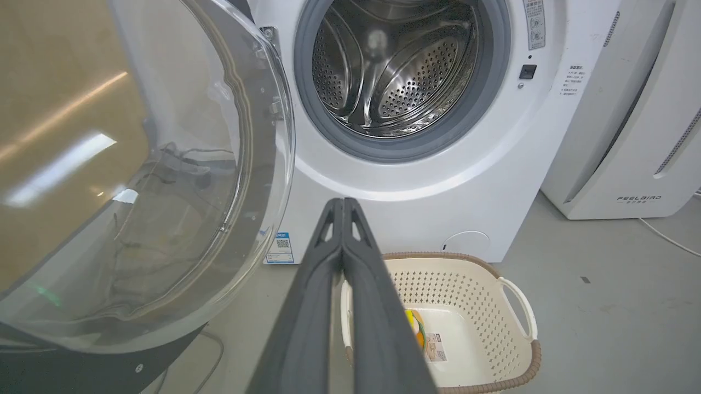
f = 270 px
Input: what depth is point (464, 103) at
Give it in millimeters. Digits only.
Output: 472
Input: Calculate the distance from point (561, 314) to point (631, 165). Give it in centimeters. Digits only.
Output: 45.3
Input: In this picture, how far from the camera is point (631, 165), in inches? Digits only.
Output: 26.4
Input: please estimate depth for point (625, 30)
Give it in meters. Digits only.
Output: 0.579
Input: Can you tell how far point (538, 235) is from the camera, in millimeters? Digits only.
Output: 780
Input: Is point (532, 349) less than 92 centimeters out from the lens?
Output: Yes
